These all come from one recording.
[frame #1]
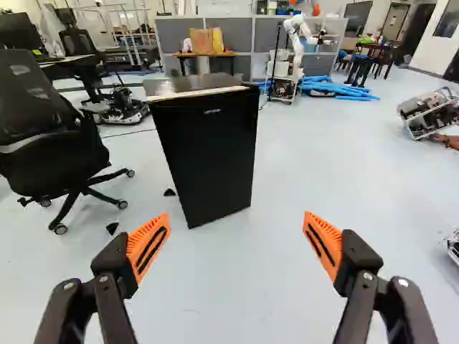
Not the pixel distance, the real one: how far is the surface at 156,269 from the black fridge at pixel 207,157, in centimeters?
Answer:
65.4
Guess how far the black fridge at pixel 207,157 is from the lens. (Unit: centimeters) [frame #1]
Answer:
81.9
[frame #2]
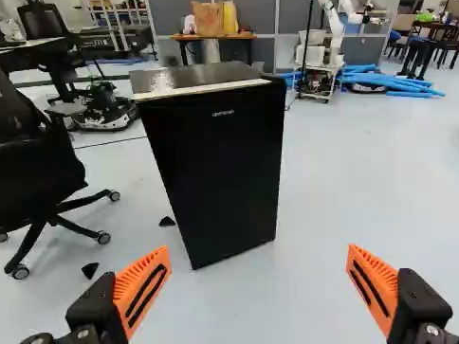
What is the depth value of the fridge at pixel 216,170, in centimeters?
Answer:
81.3
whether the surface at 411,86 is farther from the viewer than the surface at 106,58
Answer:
no
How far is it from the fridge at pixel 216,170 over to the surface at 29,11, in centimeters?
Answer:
262.4
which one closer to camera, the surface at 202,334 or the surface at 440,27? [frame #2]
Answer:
surface at 202,334
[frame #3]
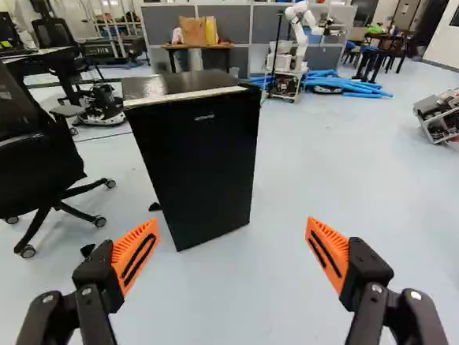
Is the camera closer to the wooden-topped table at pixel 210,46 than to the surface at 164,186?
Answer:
no
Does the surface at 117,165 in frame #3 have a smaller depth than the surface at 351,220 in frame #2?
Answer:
no
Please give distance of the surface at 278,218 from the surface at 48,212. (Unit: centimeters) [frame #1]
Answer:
165.4
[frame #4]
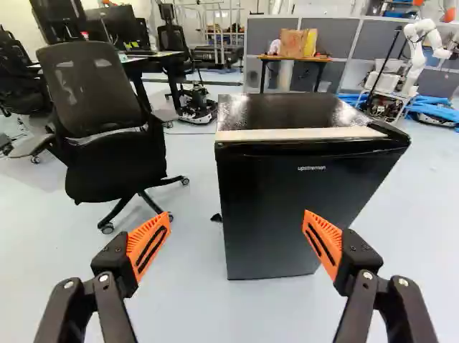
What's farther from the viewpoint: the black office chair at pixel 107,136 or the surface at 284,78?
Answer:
surface at 284,78
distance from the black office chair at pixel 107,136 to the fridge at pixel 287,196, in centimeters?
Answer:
104.0
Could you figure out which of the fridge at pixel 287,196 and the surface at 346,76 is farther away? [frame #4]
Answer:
surface at 346,76
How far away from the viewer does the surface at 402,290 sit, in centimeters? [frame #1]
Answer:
9.4
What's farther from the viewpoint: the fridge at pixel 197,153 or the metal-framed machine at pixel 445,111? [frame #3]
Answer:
metal-framed machine
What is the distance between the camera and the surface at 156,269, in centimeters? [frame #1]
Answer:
90.6
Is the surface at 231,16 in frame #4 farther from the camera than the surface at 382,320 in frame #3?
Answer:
yes
